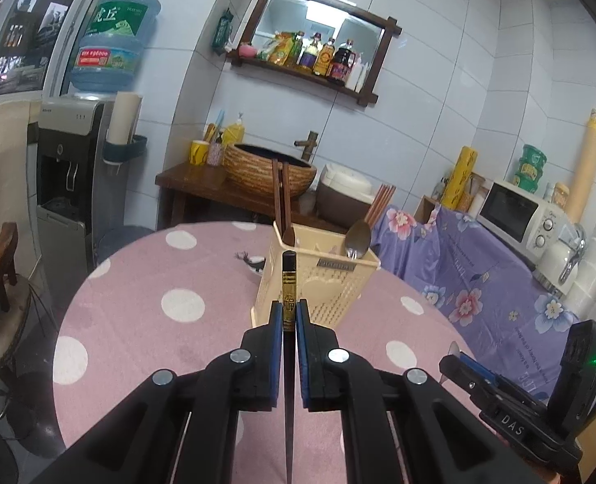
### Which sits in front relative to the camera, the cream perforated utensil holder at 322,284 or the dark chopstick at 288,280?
the dark chopstick

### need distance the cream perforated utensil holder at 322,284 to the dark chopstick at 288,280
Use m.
0.212 m

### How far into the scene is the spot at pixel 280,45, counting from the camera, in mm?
910 mm

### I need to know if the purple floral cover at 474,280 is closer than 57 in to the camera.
yep

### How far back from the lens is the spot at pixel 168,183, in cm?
80.7 cm

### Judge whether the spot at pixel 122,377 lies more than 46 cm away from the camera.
nope

